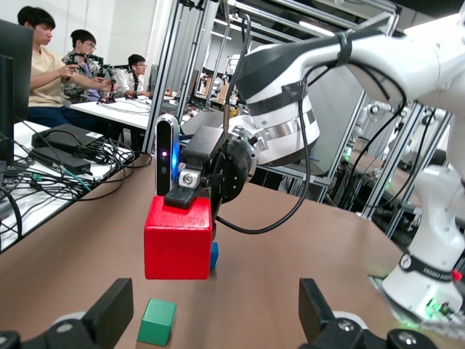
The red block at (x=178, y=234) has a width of 73 mm.
